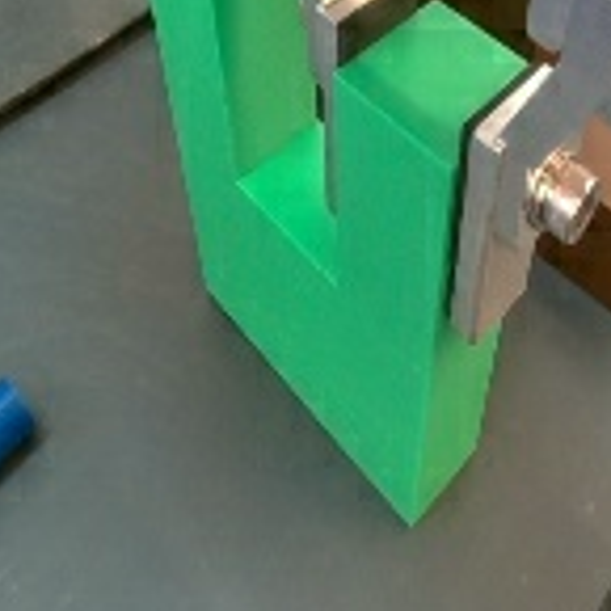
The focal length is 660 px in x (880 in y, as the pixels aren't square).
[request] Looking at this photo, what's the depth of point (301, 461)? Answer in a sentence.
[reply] It's 8.0 inches away.
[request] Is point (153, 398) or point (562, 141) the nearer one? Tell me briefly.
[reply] Point (562, 141).
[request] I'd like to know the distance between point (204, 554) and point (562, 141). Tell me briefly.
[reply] Around 5.1 inches, point to point.
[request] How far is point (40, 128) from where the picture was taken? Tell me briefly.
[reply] Approximately 11.7 inches.
